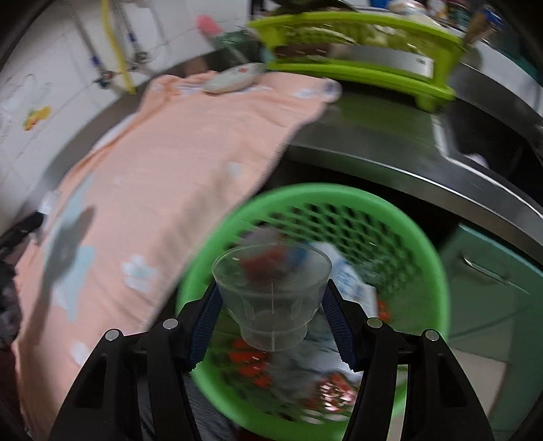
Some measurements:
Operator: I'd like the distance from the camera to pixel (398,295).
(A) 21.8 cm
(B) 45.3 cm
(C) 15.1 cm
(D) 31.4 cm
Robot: (A)
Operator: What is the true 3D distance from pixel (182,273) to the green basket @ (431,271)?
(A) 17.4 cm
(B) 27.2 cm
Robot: (B)
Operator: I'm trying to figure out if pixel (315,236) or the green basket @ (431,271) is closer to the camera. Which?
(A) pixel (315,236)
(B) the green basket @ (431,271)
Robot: (B)
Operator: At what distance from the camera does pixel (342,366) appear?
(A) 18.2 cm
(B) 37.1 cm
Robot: (A)
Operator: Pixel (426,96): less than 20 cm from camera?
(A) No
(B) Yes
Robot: (A)
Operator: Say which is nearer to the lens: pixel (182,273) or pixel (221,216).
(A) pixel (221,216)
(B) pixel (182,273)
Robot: (B)
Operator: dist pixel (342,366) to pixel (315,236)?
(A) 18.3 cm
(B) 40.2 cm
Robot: (A)
